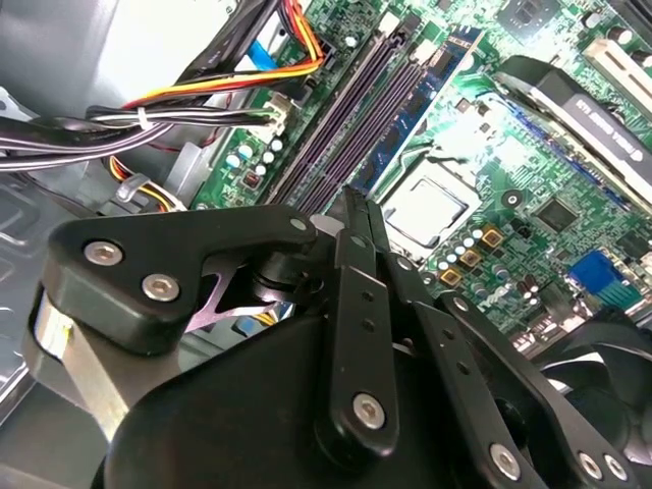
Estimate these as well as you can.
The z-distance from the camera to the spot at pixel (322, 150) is twenty-three centimetres.
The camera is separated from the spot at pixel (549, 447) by eight centimetres.
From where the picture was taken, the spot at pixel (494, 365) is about ten centimetres away.
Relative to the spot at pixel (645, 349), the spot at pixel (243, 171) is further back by five centimetres.
